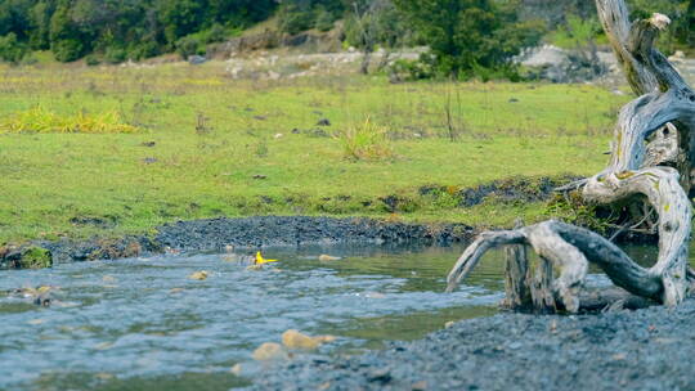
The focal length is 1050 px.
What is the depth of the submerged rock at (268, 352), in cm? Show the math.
Edge pixels: (252, 354), (287, 352)
Real size ≈ 32.8 cm
Apparent size = √((287 − 252)² + (354 − 352)²) = 35 px
Depth = focal length × real size / apparent size = 1050 × 32.8 / 35 = 984.0 cm
